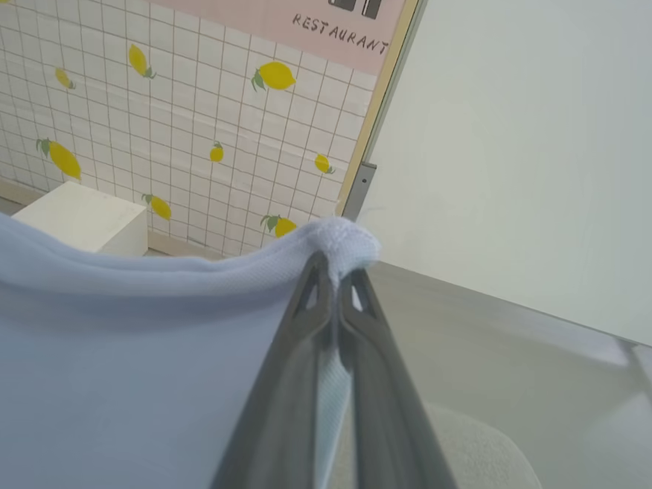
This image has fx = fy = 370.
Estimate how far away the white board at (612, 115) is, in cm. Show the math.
True size ≈ 80.4 cm
Edges: (549, 312), (649, 0)
Size in the image = √((649 - 549)² + (312 - 0)²) = 328 px
Depth = focal length · true size / size in the image = 370 · 80.4 / 328 = 90.7 cm
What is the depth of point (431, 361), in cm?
99.9
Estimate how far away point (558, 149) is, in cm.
83.2
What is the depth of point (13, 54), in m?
0.77
